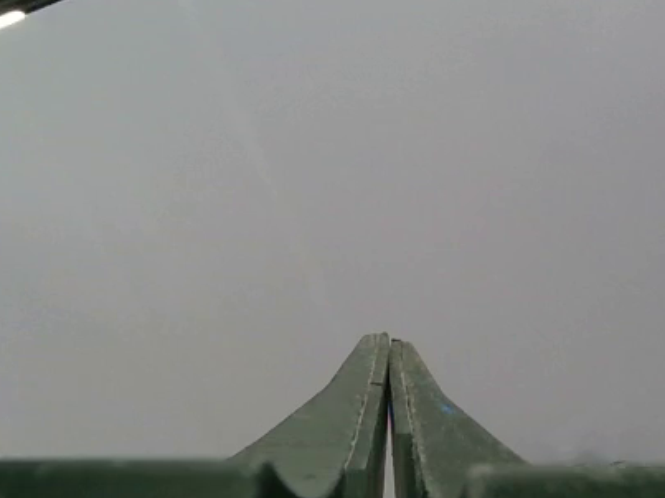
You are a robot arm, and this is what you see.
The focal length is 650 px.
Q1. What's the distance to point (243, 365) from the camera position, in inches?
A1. Looks like 29.5 in.

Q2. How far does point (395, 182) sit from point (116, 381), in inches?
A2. 15.2 in

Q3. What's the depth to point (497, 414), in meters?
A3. 0.771 m, roughly.

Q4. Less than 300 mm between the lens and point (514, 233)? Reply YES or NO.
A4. NO

